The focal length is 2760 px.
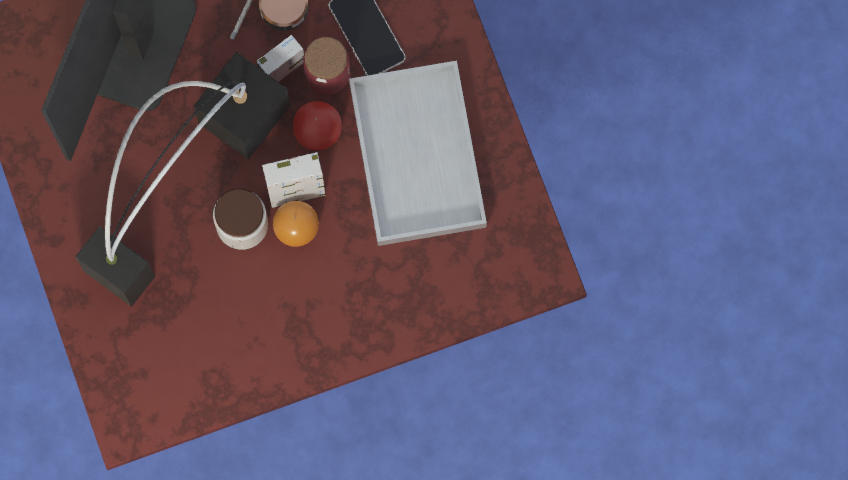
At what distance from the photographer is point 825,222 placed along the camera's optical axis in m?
5.428

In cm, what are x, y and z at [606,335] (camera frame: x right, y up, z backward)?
(35.6, -18.6, -537.9)

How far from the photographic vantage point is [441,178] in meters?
4.739

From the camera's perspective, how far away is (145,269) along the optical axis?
4.597 meters

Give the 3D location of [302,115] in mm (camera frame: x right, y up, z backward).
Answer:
(-207, 212, -4692)

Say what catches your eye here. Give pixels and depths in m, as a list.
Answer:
- phone [368, 35]: 4.787 m
- box [294, 179]: 4.574 m

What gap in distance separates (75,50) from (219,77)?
36.6 centimetres

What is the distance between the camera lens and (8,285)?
17.701ft

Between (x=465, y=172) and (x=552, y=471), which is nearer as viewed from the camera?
(x=465, y=172)

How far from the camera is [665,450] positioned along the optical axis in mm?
5331

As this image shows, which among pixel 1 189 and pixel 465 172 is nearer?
pixel 465 172

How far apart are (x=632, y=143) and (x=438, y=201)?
2.742 ft

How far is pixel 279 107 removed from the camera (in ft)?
15.405

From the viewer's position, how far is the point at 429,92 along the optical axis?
15.654 ft

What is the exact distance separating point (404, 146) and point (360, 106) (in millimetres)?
104

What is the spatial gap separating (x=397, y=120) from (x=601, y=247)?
79.6 cm

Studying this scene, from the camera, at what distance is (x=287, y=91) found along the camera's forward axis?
4.670 m
